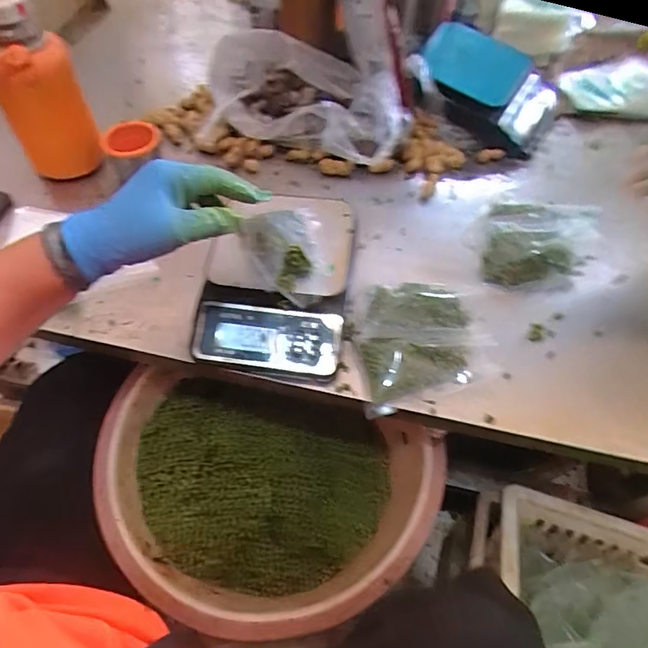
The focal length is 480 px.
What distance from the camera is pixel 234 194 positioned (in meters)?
0.42

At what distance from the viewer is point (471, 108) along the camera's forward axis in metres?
0.71

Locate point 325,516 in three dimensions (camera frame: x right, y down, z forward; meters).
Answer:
(0.002, 0.241, 0.596)

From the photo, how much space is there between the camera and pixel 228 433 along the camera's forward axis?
23.02 inches

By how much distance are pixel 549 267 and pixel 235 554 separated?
0.48 metres

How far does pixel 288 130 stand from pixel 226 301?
29.2 centimetres

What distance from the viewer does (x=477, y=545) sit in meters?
0.60

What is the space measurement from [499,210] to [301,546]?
48.4cm

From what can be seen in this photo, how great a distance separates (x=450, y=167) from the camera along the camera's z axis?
2.245ft

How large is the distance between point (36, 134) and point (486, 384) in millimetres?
649

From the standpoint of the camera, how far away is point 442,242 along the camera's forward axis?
592mm

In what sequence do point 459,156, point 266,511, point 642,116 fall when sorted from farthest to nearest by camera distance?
point 642,116, point 459,156, point 266,511

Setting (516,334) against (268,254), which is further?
(516,334)

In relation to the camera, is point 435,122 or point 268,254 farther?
point 435,122

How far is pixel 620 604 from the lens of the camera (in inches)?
21.19

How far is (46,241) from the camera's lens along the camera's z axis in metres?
0.35

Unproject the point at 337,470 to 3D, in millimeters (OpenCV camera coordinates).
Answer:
(18, 194, 630)

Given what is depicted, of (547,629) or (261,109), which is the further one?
(261,109)

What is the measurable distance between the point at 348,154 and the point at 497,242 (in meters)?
0.23

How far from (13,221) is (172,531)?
0.43 metres

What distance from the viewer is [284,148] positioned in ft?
2.29

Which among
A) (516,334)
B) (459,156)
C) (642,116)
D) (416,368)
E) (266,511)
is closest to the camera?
(416,368)

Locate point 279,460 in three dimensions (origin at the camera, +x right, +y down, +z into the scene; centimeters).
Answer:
(-5.7, 17.3, 60.5)
